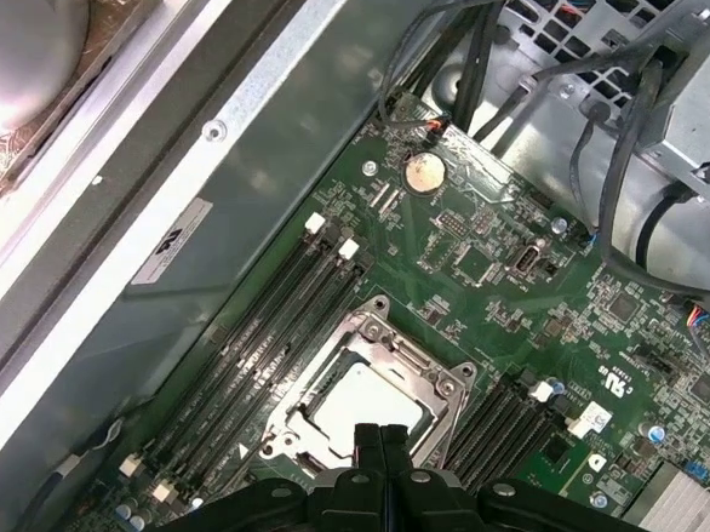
(1) What's the length of the vector from the surface at (423, 263) to the surface at (682, 314)? (Unit: centimetres) Round it.
Solution: 14
(2) What's the length of the vector from the surface at (124, 348) to the surface at (612, 219)? (Unit: centimetres) Round it.
Solution: 20
(3) What's the length of the vector from the surface at (76, 272) to the surface at (278, 474)? (Unit: centimetres) Round it.
Solution: 18
(4) The surface at (612, 219) is how far from the camera? (Unit: centimetres) Round it.
Solution: 21
(5) For this image, determine the depth of the surface at (76, 272). (Unit: centimetres) Round it.
Solution: 10
